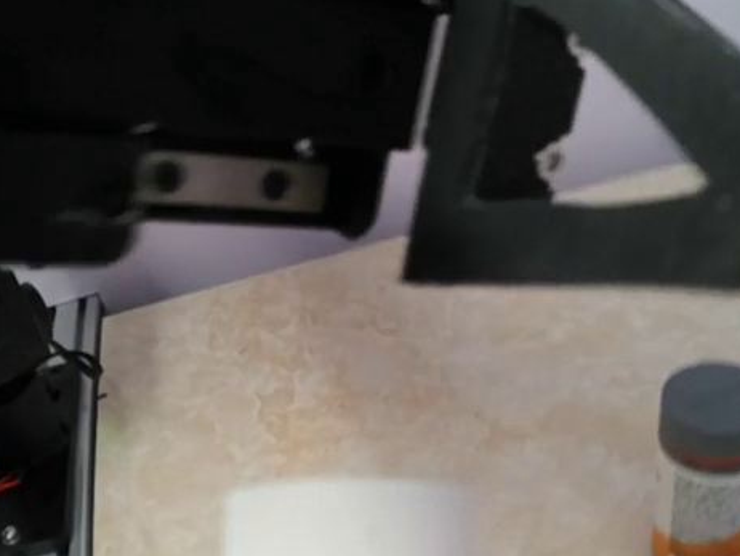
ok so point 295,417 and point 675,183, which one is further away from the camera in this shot point 675,183
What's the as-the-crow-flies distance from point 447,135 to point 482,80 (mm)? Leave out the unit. 12
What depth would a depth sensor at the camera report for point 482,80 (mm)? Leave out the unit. 120
